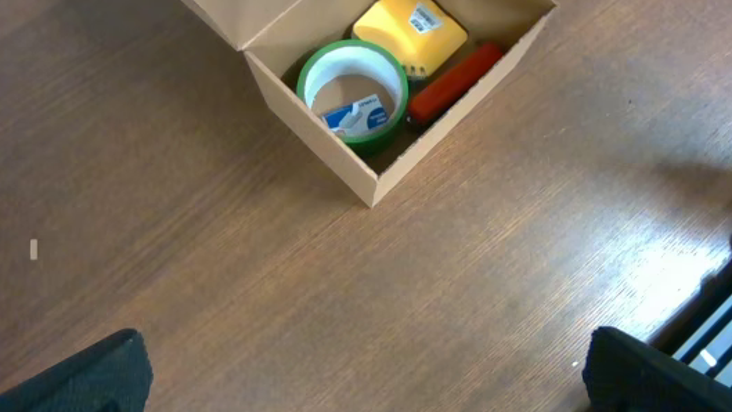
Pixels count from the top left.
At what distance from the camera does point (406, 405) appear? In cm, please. 36.6 centimeters.
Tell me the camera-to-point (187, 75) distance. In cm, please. 41.4 centimeters.
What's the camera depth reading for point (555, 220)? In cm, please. 39.4 centimeters.
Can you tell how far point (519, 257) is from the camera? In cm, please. 38.8 centimeters.
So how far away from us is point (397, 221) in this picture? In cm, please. 39.3 centimeters.
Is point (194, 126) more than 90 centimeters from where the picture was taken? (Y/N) N.
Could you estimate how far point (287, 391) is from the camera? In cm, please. 36.7 centimeters.
